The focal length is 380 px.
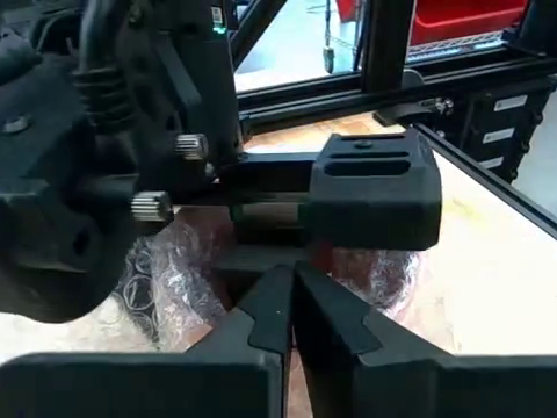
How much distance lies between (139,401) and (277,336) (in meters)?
0.032

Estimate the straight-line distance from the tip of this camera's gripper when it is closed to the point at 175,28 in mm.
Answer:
82

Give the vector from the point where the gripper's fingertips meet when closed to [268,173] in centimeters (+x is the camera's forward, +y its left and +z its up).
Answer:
(2.1, 0.8, 3.3)

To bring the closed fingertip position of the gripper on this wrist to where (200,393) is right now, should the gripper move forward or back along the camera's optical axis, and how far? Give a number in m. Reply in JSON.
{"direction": "back", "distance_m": 0.075}

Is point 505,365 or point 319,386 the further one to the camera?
point 319,386

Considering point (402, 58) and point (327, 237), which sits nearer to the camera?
point (327, 237)

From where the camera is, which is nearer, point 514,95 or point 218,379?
point 218,379

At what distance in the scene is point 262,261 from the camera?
0.410 ft

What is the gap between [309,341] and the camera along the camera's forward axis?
86mm

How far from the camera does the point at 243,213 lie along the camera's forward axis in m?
0.125

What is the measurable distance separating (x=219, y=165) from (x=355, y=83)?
1.170 ft

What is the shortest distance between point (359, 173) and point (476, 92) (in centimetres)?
41.4

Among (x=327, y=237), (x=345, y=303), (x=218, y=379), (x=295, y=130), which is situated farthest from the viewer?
(x=295, y=130)

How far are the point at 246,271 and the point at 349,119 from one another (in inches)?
13.06

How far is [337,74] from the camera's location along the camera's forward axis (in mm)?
447

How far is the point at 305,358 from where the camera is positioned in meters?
0.089

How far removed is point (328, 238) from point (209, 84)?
6.3 cm

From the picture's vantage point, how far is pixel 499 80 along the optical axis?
448 millimetres

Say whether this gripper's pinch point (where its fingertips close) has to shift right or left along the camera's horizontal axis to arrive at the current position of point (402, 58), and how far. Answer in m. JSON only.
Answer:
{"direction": "right", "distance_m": 0.127}

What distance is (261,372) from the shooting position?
34 mm

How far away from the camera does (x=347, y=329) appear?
67 mm

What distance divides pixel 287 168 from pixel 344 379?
3.05 inches

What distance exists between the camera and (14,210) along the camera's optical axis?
0.075m

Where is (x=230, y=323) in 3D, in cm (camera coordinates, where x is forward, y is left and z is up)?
(6.7, 0.9, -2.1)

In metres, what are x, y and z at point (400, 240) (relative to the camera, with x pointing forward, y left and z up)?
(0.101, -0.032, -0.008)

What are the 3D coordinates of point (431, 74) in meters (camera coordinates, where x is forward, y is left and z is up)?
(0.461, -0.183, 0.161)

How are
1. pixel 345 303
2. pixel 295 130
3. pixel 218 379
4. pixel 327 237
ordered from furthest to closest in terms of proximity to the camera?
1. pixel 295 130
2. pixel 327 237
3. pixel 345 303
4. pixel 218 379
